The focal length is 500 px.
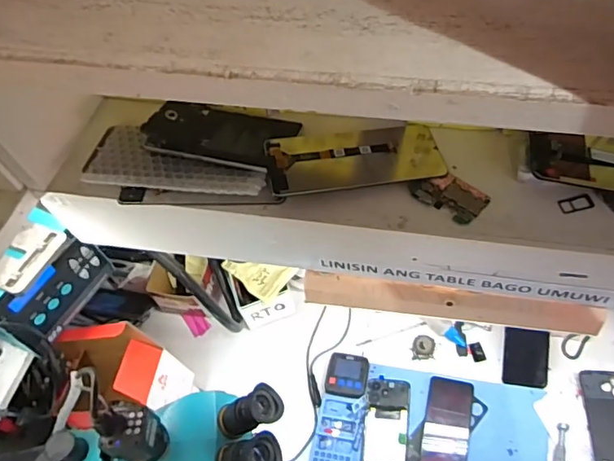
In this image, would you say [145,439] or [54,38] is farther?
[145,439]

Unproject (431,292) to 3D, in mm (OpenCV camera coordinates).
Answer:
(130, 65, 504)

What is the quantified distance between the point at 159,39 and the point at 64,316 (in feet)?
1.79

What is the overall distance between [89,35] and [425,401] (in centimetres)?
76.3

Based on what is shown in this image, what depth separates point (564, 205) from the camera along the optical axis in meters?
0.42

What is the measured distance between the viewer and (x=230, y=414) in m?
0.62

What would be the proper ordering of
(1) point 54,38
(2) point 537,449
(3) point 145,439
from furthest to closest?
(2) point 537,449
(3) point 145,439
(1) point 54,38

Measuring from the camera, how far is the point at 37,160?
0.50 metres

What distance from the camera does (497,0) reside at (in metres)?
0.23

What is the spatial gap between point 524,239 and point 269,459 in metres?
0.39

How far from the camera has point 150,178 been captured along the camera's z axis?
19.02 inches

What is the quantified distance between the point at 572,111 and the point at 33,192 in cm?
49.2

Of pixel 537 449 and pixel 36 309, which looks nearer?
pixel 36 309

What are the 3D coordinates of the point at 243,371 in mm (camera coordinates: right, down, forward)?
(-114, 262, 933)

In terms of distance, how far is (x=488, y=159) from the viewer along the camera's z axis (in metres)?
0.46

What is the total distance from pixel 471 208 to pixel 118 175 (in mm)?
328

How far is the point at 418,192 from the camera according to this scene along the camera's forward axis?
1.459 ft

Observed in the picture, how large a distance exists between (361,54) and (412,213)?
235 millimetres

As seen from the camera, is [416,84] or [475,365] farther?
[475,365]

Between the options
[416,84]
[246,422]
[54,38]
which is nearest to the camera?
[416,84]

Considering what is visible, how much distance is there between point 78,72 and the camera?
0.24 m

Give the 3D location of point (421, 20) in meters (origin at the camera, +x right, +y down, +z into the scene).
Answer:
(0.053, -0.096, 0.228)

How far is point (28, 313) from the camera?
644 mm
